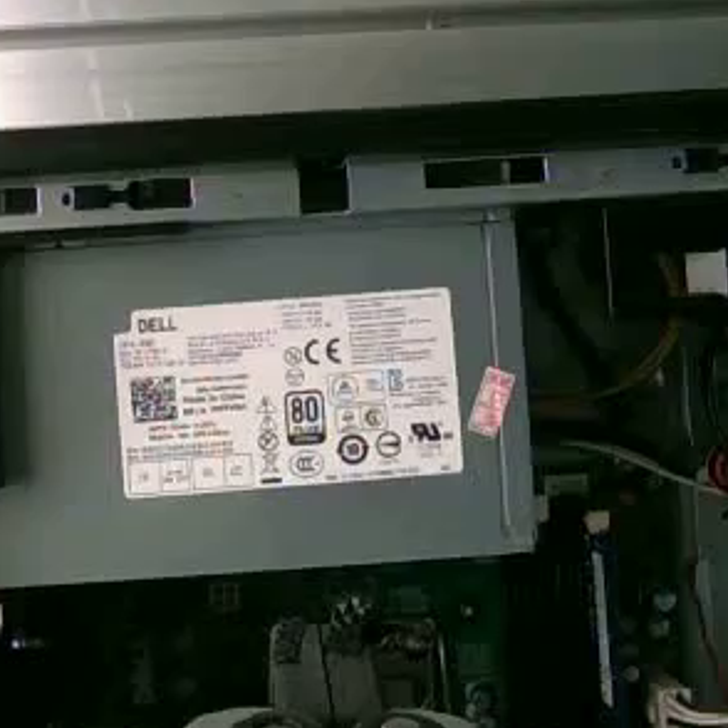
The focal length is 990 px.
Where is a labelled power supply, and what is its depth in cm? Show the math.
Location: (236, 404)
Edge pixels: (211, 230), (233, 571)
Span in the image = √((233 - 211)² + (571 - 230)²) = 342 px
True span ≈ 7.7 cm
Depth = focal length · true span / span in the image = 990 · 7.7 / 342 = 22.3 cm
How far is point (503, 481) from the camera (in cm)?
22.4
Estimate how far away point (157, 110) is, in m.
0.382
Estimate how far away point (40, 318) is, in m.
0.222
